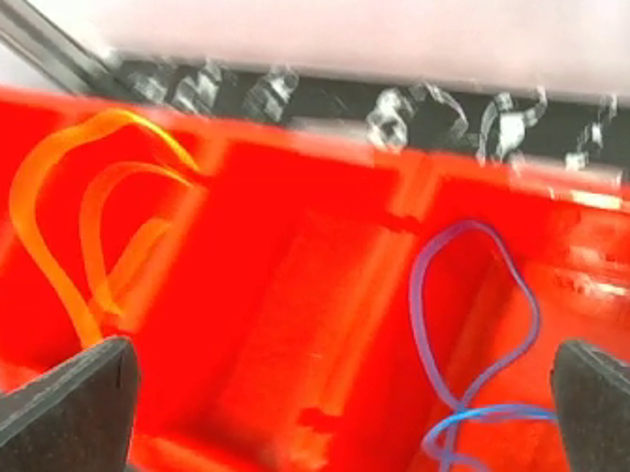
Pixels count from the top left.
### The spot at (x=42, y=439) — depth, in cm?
10.4

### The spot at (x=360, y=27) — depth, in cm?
42.1

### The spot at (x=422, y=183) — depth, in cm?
31.5

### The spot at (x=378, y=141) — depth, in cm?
43.9

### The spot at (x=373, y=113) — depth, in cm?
45.2

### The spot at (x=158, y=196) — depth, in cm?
49.5

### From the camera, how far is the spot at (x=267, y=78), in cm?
51.0

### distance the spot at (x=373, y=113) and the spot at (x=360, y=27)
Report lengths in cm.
5.5

